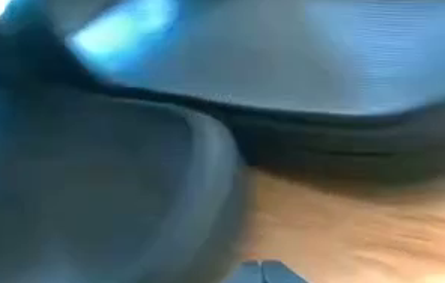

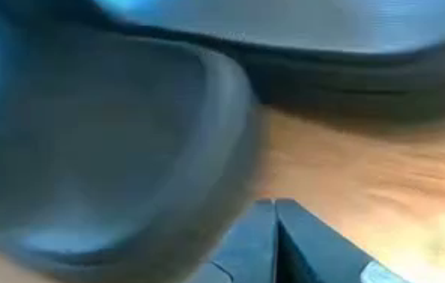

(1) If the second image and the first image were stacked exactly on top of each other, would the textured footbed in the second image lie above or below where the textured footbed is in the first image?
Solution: above
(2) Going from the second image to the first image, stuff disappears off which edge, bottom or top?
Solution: bottom
